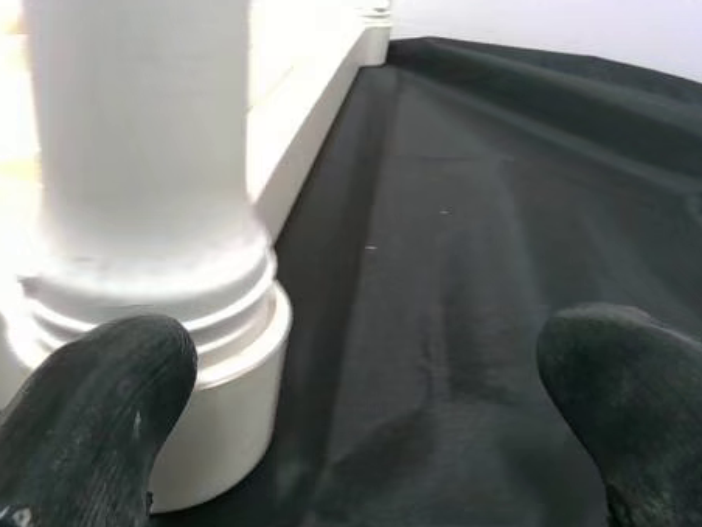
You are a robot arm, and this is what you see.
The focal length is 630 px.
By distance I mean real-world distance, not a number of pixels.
The distance separating the spot at x=221, y=8 and the spot at x=331, y=478 is roughly 11.0 centimetres.
Comparing the spot at x=330, y=406 with the spot at x=345, y=258, the nearer to the camera is the spot at x=330, y=406.
From the spot at x=208, y=42 to the spot at x=330, y=406 it is 11.1 centimetres.
